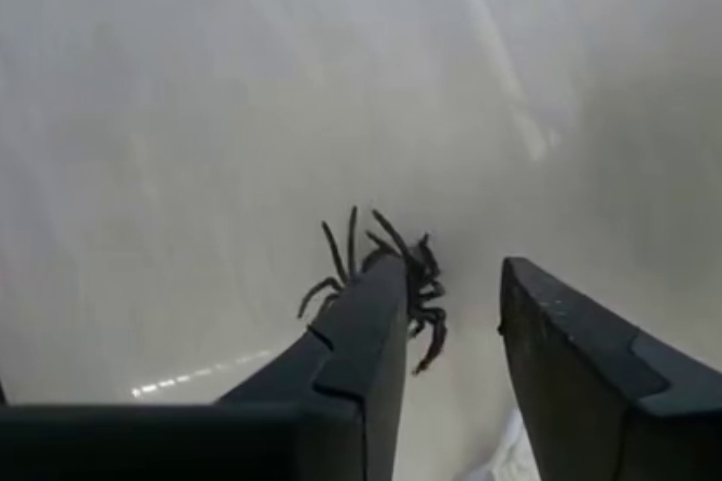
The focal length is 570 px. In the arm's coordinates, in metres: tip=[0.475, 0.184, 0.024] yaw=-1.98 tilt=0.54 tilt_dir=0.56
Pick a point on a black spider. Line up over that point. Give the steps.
Black spider: at (423, 277)
Going straight down, the gripper lands at: (494, 274)
Error right in the image ≈ -0.017 m
Error up in the image ≈ -0.002 m
Image right, in the arm's axes = (cos(yaw), sin(yaw)) = (cos(-1.98), sin(-1.98)) = (-0.398, -0.917)
Image up, in the arm's axes = (-sin(yaw), cos(yaw)) = (0.917, -0.398)
Move = error right · image right + error up · image up = -0.017 · (-0.398, -0.917) + (-0.002) · (0.917, -0.398) = (0.005, 0.016) m
Target = tip + move = (0.475, 0.184) + (0.005, 0.016) = (0.480, 0.200) m
Distance to move = √(0.005² + 0.016²) = 0.017 m
Lined up before moving (within 0.02 m)? 0.017 < 0.02, so yes
